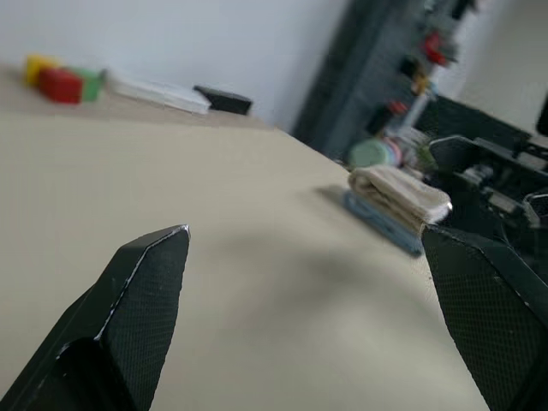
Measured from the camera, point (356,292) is 14.0 in away.
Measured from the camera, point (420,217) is 20.2 in away.
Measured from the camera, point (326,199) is 23.8 in away.
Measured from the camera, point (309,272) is 13.8 in away.
